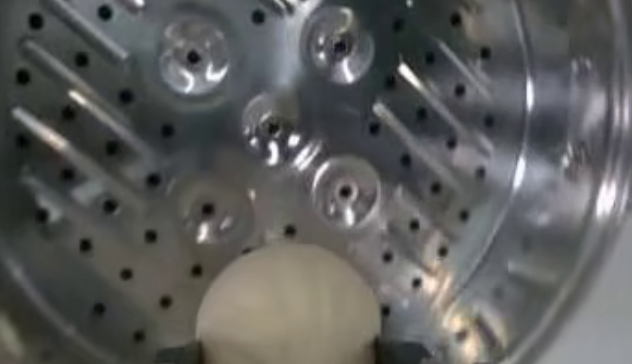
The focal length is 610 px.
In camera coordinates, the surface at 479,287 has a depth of 0.35 metres.
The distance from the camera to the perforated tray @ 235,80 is 0.30 metres.
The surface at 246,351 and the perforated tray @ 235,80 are 0.14 metres apart.
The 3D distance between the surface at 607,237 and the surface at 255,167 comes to 0.17 metres.
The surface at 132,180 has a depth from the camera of 0.29 metres.
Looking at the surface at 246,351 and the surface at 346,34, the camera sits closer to the surface at 246,351.
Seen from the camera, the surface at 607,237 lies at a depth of 0.29 metres.
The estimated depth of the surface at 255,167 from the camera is 0.31 metres.
